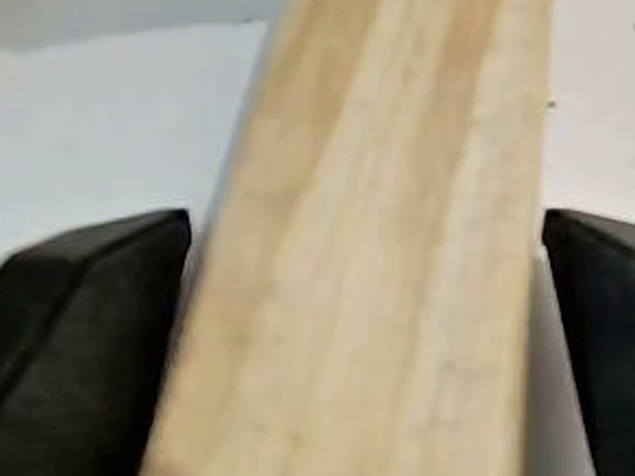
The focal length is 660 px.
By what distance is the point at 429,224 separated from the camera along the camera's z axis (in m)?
0.085

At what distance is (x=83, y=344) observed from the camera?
0.071m

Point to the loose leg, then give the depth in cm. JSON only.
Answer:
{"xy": [381, 305], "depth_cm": 8.0}

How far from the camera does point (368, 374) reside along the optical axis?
0.076 m

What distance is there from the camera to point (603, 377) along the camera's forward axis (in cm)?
8.1

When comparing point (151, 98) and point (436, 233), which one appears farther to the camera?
point (151, 98)

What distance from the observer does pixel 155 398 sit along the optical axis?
89 mm

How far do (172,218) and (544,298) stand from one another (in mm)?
59

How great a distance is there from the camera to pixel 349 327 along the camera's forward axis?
3.10 inches

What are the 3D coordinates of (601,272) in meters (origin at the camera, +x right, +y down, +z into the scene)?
(0.036, 0.004, 0.082)

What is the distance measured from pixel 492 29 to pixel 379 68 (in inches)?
0.71

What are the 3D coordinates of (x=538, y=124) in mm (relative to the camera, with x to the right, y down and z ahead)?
(31, -16, 92)

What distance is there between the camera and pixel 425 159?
9.0 centimetres

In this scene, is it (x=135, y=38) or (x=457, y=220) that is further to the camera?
(x=135, y=38)

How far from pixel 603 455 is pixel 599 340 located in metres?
0.014

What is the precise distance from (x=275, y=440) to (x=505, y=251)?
0.121 feet

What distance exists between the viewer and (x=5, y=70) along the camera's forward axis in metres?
0.125
